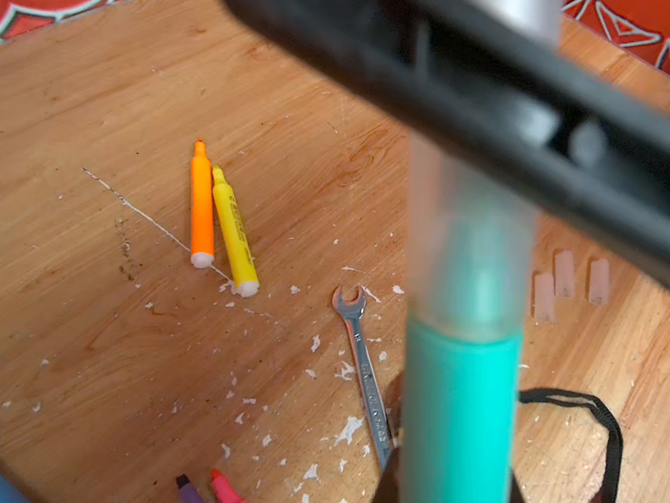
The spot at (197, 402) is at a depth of 30.2 centimetres.
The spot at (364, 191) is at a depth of 37.5 centimetres.
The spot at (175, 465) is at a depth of 28.6 centimetres.
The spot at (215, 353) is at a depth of 31.7 centimetres.
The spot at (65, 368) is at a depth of 32.2 centimetres.
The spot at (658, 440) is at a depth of 24.9 centimetres.
